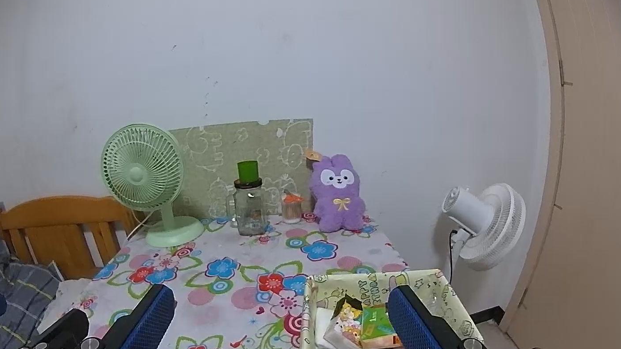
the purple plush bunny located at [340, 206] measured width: 4.7 in
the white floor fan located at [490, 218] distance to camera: 25.5 in
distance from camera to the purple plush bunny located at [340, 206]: 27.3 in
